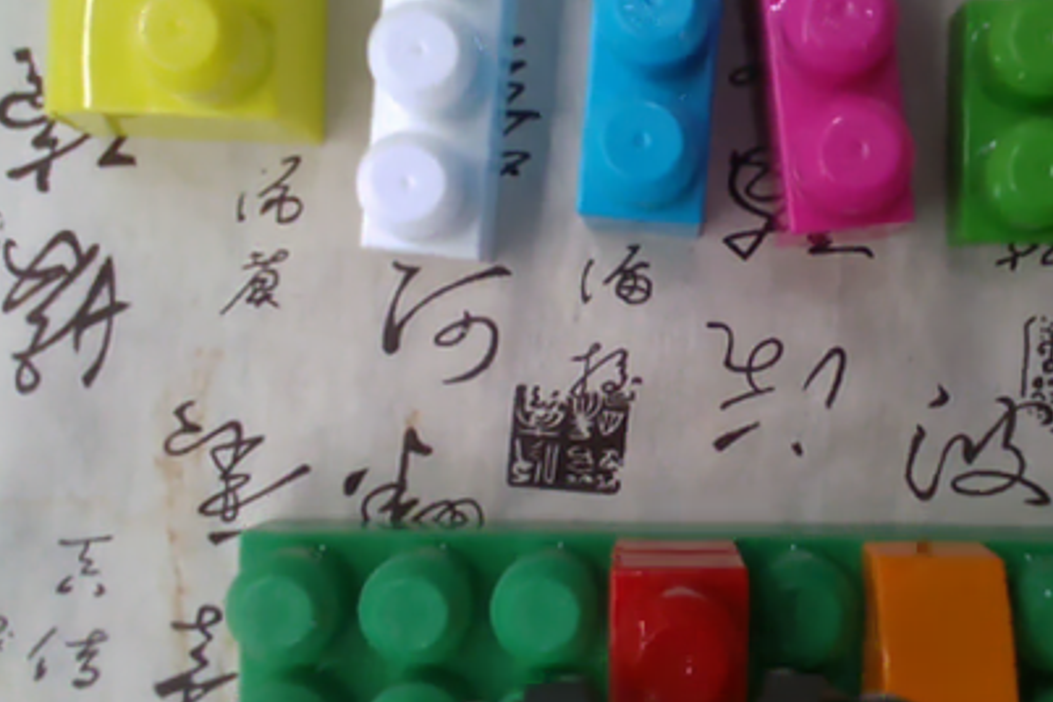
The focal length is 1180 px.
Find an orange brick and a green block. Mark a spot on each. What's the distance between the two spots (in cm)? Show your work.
Orange brick: pixel (939, 606), depth: about 27.7 cm
Green block: pixel (1020, 37), depth: about 28.7 cm
Difference in the image plane: about 13.7 cm
Depth difference = 28.7 - 27.7 = 1.0 cm
Distance = sqrt(difference in the image plane^2 + depth difference^2) = sqrt(13.7^2 + 1.0^2) = 13.7 cm
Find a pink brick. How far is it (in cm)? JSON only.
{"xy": [839, 132], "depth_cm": 26.7}
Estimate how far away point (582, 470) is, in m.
0.32
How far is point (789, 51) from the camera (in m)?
0.28
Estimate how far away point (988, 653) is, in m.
0.28
